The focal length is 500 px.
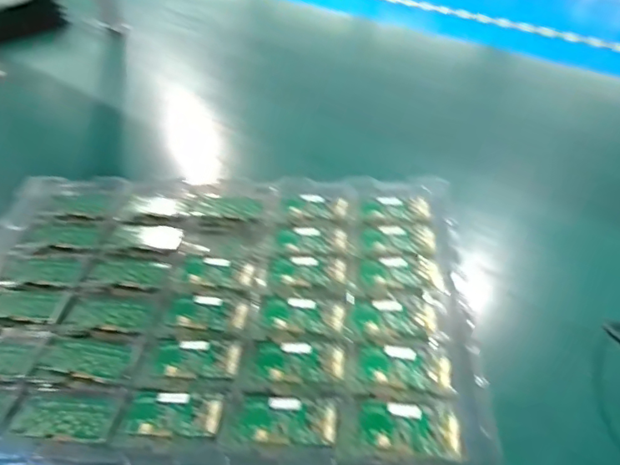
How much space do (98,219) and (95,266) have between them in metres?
0.124

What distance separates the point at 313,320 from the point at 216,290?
137 mm

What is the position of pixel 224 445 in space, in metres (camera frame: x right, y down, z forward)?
(-0.084, 0.212, 0.482)

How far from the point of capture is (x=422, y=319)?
0.570m

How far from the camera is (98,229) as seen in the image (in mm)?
746

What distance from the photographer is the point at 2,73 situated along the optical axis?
1199mm

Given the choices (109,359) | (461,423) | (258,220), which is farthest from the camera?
(258,220)

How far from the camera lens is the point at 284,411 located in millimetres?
499

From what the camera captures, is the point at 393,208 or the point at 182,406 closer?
the point at 182,406

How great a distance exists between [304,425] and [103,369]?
0.783 feet

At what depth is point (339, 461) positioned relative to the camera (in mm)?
457

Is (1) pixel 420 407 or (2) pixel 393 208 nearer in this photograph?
(1) pixel 420 407

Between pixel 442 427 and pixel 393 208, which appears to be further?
pixel 393 208

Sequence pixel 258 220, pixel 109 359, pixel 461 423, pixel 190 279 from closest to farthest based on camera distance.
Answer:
1. pixel 461 423
2. pixel 109 359
3. pixel 190 279
4. pixel 258 220

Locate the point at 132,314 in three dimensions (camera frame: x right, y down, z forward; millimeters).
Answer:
(-216, 102, 608)

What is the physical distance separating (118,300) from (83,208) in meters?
0.237

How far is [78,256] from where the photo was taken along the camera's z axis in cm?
72.4

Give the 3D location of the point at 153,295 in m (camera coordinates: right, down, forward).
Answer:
(-0.199, 0.083, 0.636)

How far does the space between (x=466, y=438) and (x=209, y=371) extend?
281 mm

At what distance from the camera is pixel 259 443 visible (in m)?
0.483

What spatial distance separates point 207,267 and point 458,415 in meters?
0.369

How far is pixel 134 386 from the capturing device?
0.536m

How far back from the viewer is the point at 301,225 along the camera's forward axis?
0.738 metres
